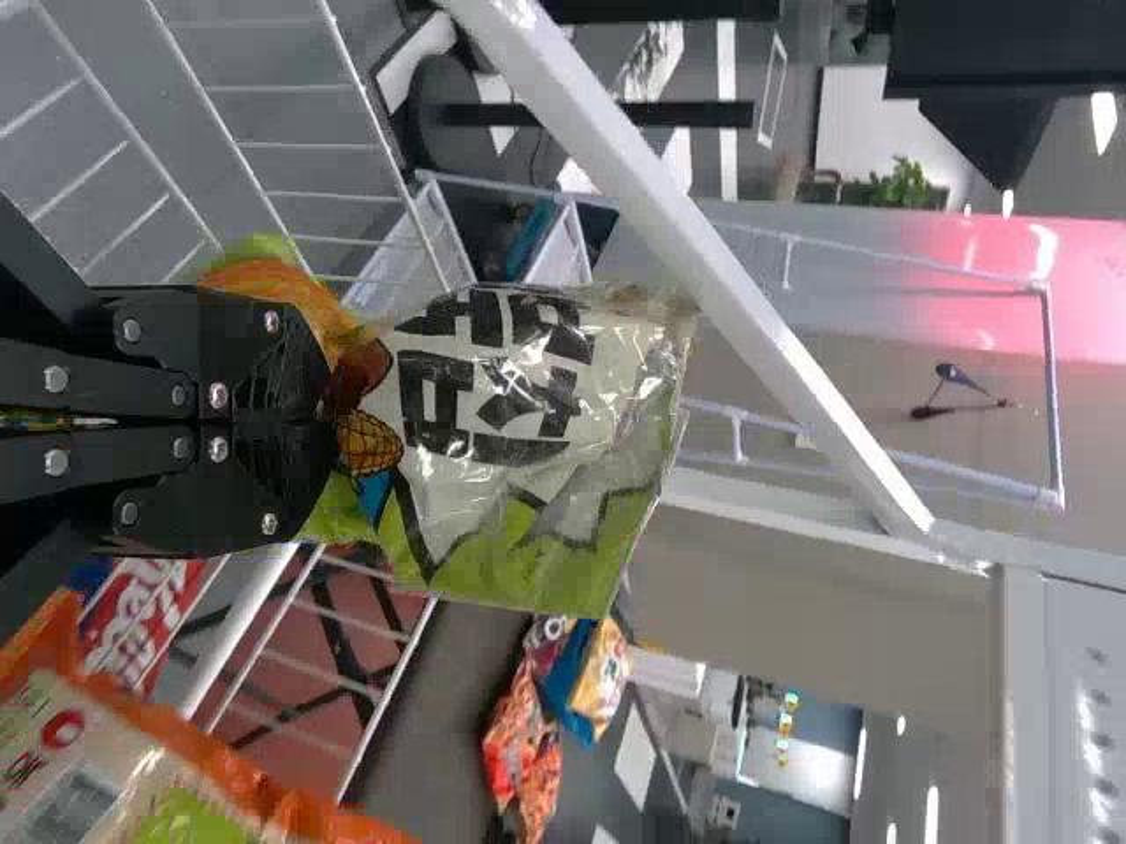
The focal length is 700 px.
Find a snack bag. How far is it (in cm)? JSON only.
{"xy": [595, 693], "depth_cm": 126.5}
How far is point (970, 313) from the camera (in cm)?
170.5
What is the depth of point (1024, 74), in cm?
132.3
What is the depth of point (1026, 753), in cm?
24.7
